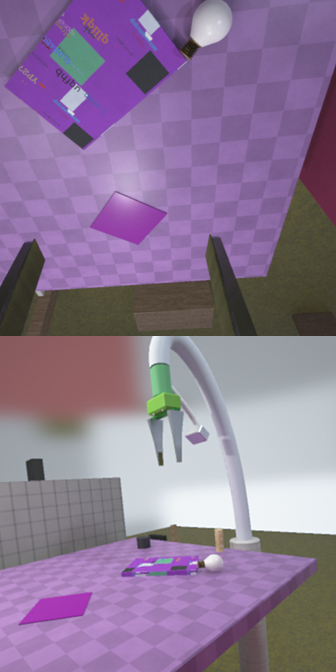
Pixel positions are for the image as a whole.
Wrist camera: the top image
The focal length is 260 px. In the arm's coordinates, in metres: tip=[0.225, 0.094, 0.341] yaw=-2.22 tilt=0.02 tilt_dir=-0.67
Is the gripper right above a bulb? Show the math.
Bulb: pixel (208, 26)
Spot straight below the gripper: (136, 63)
Error right in the picture ~ 0.072 m
Error up in the picture ~ 0.038 m
Picture right, in the arm's axes = (cos(yaw), sin(yaw)) = (cos(-2.22), sin(-2.22)) = (-0.605, -0.797)
Picture up, in the arm's axes = (-sin(yaw), cos(yaw)) = (0.797, -0.605)
Move = error right * picture right + error up * picture up = 0.072 * (-0.605, -0.797) + 0.038 * (0.797, -0.605) = (-0.013, -0.080) m
Goal = tip + move = (0.225, 0.094) + (-0.013, -0.080) = (0.212, 0.014) m
Length of the move = sqrt((-0.013)**2 + (-0.080)**2) = 0.081 m
Lined up (within 0.02 m)? 0.081 >= 0.02, so no
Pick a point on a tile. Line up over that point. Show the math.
Tile: pixel (127, 218)
Spot straight below the gripper: (136, 63)
Error right in the picture ~ -0.029 m
Error up in the picture ~ -0.266 m
Picture right, in the arm's axes = (cos(yaw), sin(yaw)) = (cos(-2.22), sin(-2.22)) = (-0.605, -0.797)
Picture up, in the arm's axes = (-sin(yaw), cos(yaw)) = (0.797, -0.605)
Move = error right * picture right + error up * picture up = -0.029 * (-0.605, -0.797) + (-0.266) * (0.797, -0.605) = (-0.194, 0.184) m
Goal = tip + move = (0.225, 0.094) + (-0.194, 0.184) = (0.031, 0.278) m
Length of the move = sqrt((-0.194)**2 + 0.184**2) = 0.267 m
Lined up already (within 0.02 m)? 0.267 >= 0.02, so no
